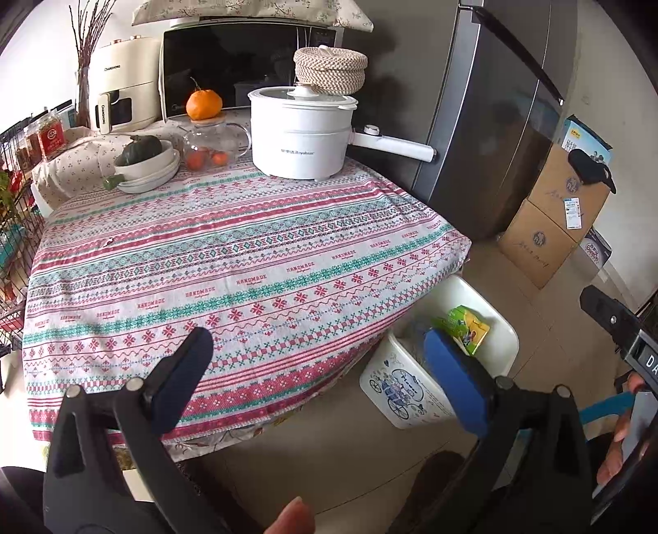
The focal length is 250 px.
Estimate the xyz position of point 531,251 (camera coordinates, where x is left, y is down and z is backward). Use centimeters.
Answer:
(-96.1, -3.2, -84.1)

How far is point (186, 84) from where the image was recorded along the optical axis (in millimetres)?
442

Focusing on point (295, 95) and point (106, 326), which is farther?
point (295, 95)

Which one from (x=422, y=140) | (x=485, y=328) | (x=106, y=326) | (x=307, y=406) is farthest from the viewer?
(x=422, y=140)

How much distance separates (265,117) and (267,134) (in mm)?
37

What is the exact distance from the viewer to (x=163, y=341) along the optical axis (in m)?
0.24

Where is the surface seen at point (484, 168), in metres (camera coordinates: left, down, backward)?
(-0.504, -0.273, -0.610)

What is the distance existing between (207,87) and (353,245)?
1.730ft

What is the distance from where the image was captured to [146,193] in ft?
1.47

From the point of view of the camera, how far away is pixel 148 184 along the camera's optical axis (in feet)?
1.41

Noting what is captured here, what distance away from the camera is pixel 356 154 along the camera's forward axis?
850mm

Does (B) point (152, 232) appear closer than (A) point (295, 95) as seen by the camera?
Yes

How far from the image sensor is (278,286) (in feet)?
1.07

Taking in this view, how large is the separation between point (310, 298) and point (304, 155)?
0.960 ft

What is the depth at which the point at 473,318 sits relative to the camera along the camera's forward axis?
0.40 metres

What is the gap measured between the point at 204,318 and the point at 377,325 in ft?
0.69

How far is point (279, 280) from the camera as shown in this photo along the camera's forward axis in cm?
33.4

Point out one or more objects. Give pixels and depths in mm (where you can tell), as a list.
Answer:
- bowl (145,165): 403 mm
- patterned tablecloth (230,263): 344 mm
- glass jar (210,143)
- white electric pot (301,131): 430 mm
- orange (204,105): 419 mm
